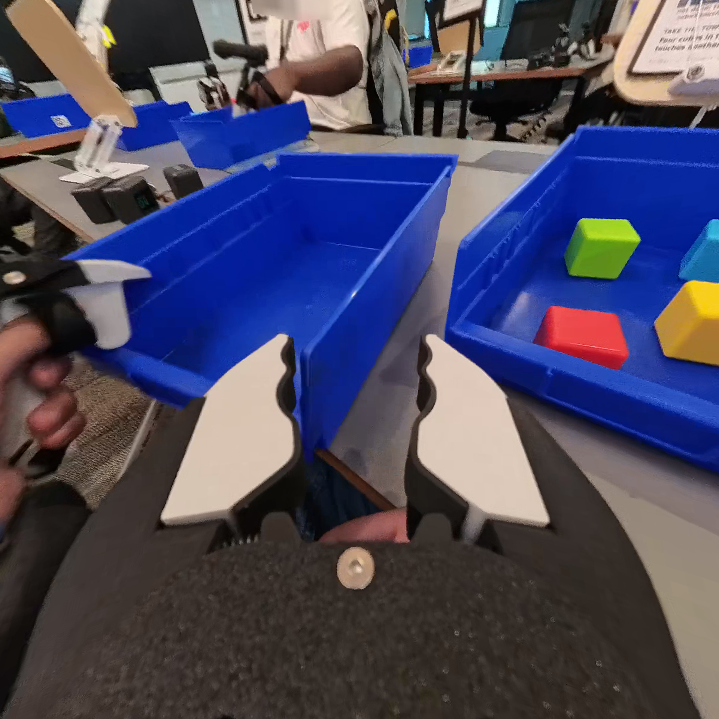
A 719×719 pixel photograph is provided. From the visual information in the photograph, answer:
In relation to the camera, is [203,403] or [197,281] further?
[197,281]

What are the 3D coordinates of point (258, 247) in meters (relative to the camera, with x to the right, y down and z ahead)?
(-0.115, -0.128, 0.345)

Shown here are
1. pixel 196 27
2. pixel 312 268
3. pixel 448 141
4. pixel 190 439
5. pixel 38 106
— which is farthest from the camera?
pixel 196 27

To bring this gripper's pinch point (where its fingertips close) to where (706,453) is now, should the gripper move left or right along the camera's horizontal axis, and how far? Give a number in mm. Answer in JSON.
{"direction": "right", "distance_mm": 168}

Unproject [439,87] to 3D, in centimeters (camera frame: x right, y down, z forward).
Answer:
(60.6, -207.0, 229.9)

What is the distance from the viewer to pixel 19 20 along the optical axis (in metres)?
0.711

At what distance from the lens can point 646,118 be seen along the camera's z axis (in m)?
1.334

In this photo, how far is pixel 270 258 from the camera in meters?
0.364

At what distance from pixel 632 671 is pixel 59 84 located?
13.725ft

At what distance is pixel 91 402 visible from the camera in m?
1.226

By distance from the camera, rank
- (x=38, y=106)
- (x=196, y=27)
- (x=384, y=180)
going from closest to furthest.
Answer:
1. (x=384, y=180)
2. (x=38, y=106)
3. (x=196, y=27)

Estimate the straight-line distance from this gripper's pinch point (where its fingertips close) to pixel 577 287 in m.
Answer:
0.265

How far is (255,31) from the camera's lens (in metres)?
1.396

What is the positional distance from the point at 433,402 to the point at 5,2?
1.371 meters

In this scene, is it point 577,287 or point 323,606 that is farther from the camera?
point 577,287

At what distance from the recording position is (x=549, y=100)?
6.398 feet

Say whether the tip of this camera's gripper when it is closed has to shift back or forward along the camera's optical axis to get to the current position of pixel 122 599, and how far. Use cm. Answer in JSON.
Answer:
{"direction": "back", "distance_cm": 9.5}

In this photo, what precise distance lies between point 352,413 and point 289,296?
0.166 meters

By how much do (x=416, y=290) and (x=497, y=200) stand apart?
262 millimetres

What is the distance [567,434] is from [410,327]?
0.470 feet

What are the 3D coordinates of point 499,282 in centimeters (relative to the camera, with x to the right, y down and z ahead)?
(11.4, -6.2, 24.6)

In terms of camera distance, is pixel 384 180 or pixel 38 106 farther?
pixel 38 106

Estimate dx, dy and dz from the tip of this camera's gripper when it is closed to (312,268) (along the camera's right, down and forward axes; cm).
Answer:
(-5.5, -10.0, 21.8)

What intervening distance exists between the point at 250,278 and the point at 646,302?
1.275 feet

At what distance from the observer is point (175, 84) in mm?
3771

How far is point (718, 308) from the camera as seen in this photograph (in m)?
0.195

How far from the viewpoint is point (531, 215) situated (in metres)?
0.252
